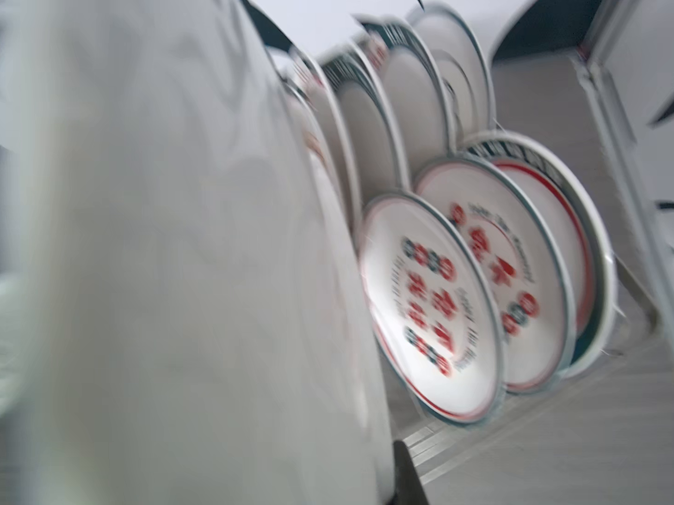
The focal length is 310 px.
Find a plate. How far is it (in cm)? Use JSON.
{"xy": [499, 224], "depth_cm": 23.2}
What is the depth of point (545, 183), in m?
0.207
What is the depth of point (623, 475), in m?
0.294
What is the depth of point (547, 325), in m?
0.219
